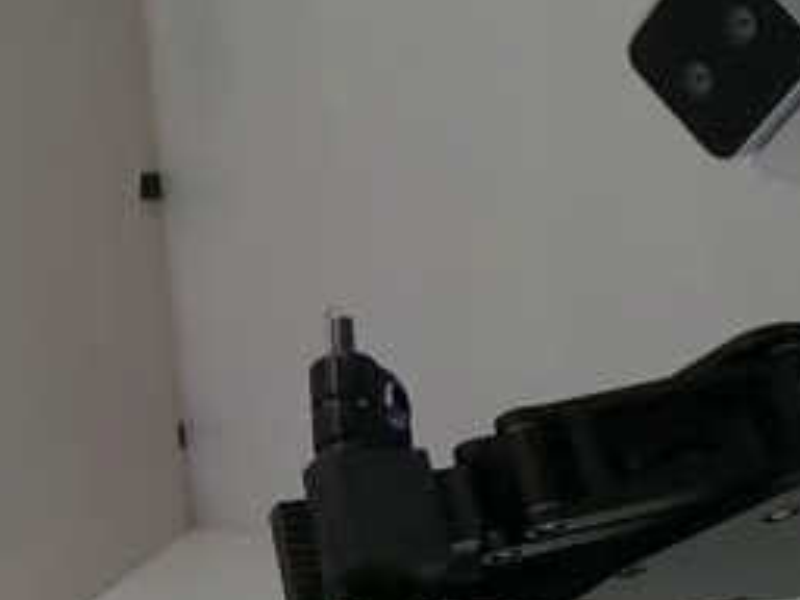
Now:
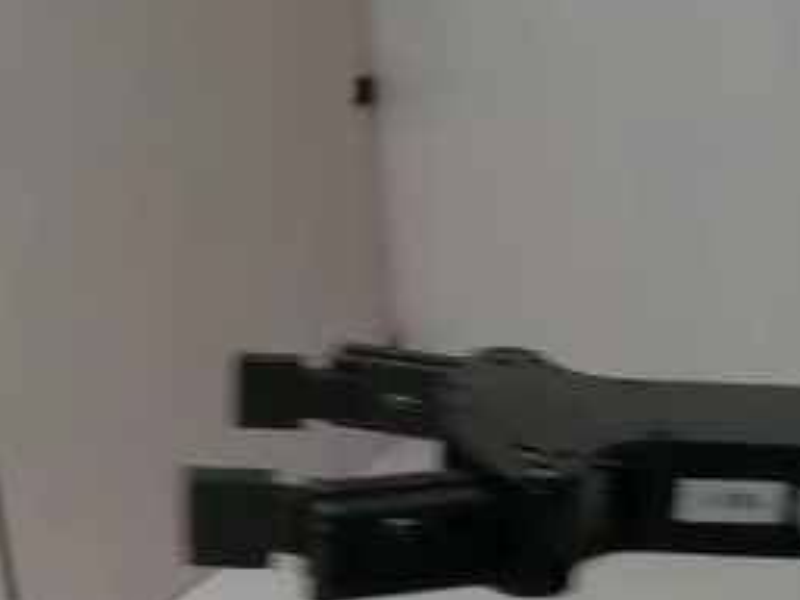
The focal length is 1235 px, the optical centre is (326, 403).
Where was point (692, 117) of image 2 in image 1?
[463, 217]
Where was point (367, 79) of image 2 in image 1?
[153, 175]
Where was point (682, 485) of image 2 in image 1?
moved
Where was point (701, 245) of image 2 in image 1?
[475, 337]
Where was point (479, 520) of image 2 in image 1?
moved
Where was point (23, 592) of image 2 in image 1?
out of view
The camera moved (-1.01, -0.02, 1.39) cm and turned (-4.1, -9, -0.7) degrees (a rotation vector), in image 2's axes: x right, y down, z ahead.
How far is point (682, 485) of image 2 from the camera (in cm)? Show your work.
Match in image 1: it moved, so can't triangulate
Depth by eye ≈ 26.0 cm
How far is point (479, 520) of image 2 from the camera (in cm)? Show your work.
Match in image 1: it moved, so can't triangulate
Depth by eye ≈ 24.3 cm
